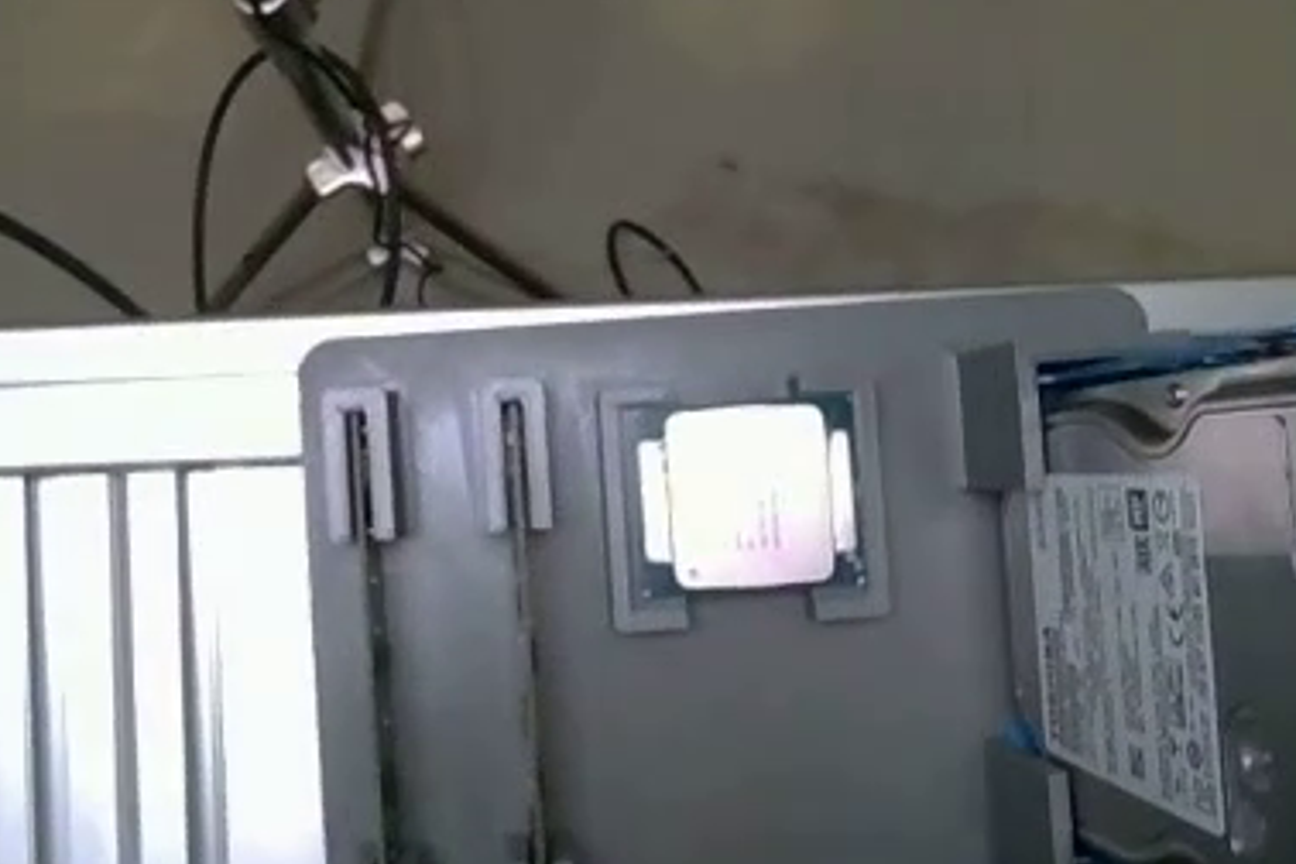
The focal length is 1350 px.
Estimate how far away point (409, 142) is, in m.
0.834
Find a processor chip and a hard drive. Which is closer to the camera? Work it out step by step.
Processor chip: pixel (756, 512), depth ≈ 31.5 cm
Hard drive: pixel (1242, 684), depth ≈ 21.8 cm
Depths: 21.8 < 31.5
Answer: hard drive
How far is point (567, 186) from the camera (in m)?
1.208
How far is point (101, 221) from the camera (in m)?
1.214
